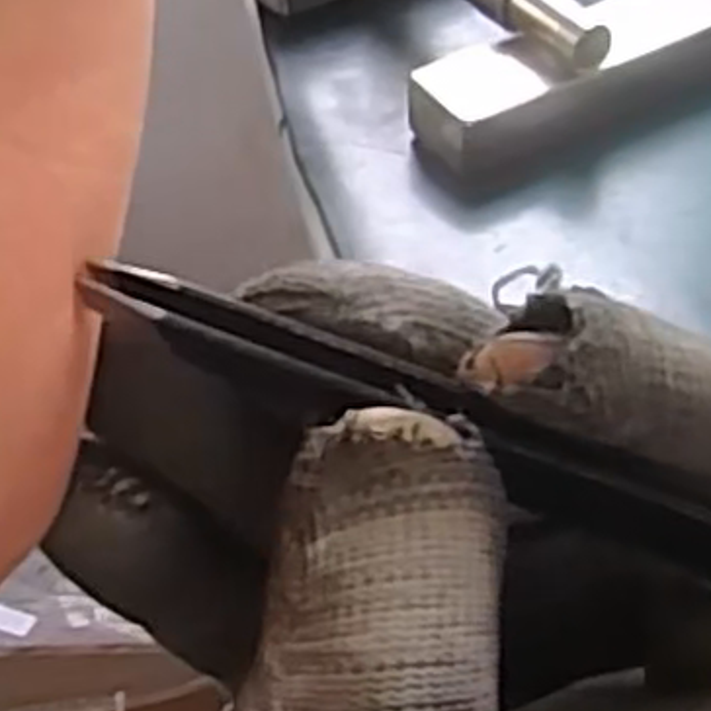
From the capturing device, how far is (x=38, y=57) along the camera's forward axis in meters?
0.12

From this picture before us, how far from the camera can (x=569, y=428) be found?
11.3 centimetres

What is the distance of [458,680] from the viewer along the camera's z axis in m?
0.11

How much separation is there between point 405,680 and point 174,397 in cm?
4.0

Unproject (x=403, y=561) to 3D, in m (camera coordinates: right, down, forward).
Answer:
(0.004, 0.018, 0.109)

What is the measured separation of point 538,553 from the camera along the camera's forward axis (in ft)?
0.45

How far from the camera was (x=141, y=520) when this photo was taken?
0.13 metres

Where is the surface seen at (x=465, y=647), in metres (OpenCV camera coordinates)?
(0.009, 0.025, 0.109)

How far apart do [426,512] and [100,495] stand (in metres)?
0.04

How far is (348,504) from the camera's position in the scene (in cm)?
11.1

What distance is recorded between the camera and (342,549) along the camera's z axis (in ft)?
0.36

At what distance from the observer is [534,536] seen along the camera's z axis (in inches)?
5.44

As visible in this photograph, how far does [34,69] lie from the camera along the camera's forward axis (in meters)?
0.12

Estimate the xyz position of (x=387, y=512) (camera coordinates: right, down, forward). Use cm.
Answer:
(0.3, 1.4, 11.1)
